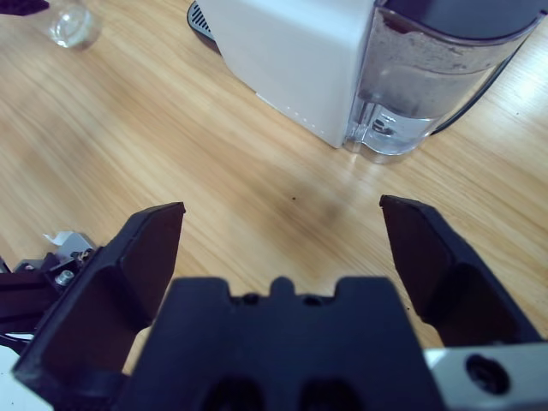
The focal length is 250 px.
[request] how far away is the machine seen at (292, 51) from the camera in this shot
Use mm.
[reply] The camera sees the machine seen at (292, 51) at a depth of 195mm.
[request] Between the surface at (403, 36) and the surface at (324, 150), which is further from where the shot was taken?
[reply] Between the surface at (324, 150) and the surface at (403, 36), the one lying at greater depth is the surface at (324, 150).
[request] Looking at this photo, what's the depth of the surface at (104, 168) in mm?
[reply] The surface at (104, 168) lies at roughly 329mm from the camera.
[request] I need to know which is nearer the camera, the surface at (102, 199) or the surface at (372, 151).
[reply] Checking the surface at (102, 199) against the surface at (372, 151), the one with less depth is the surface at (372, 151).
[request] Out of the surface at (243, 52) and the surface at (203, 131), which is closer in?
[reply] In this photo, of the surface at (243, 52) and the surface at (203, 131), the one closer to the camera is the surface at (243, 52).
